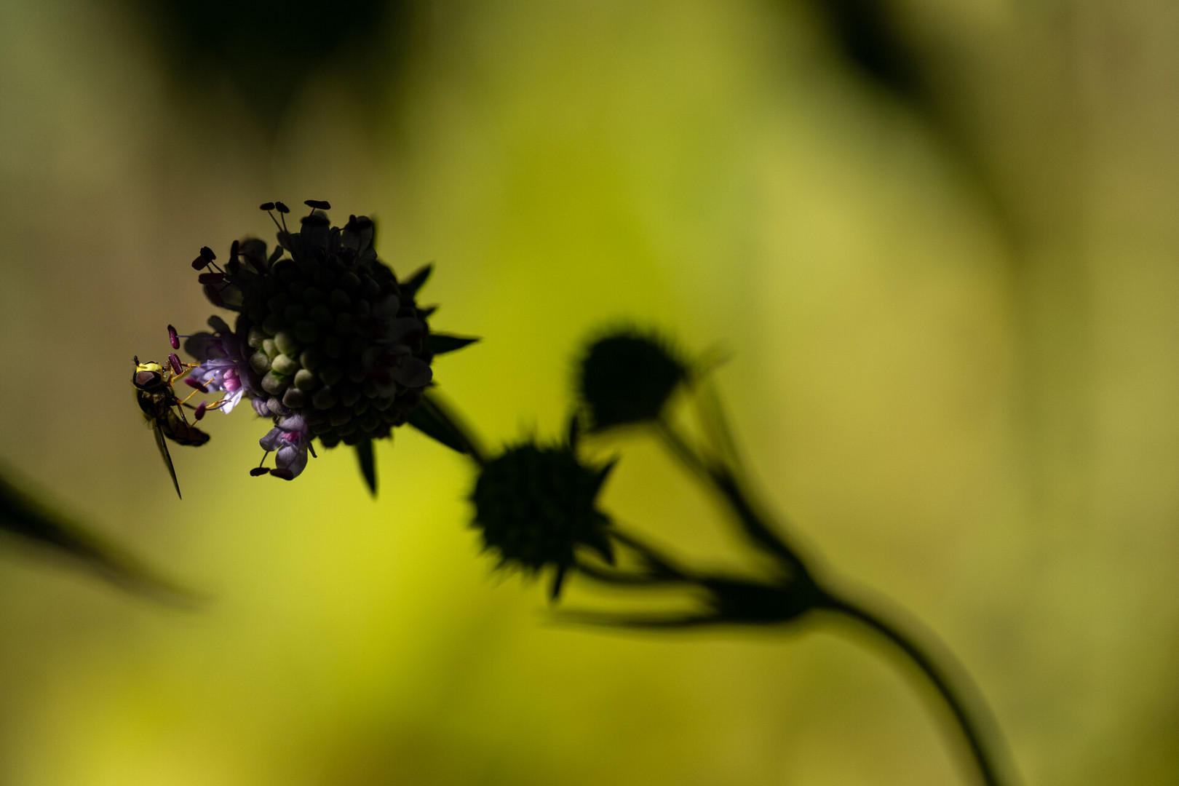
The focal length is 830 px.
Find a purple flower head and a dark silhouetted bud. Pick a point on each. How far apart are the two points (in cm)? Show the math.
Purple flower head: at (313, 336), depth ≈ 5.5 cm
Dark silhouetted bud: at (540, 508), depth ≈ 6.6 cm
Gap across the image ≈ 1.9 cm
Depth gap = 6.6 − 5.5 = 1.1 cm
Distance = √(gap across the image² + depth gap²) = √(1.9² + 1.1²) = 2.2 cm
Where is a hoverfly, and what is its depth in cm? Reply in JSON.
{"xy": [164, 408], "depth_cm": 6.0}
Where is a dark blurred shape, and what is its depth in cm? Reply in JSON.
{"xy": [627, 377], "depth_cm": 8.3}
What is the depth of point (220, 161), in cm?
10.5
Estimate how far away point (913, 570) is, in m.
0.101
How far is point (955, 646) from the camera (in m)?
0.098
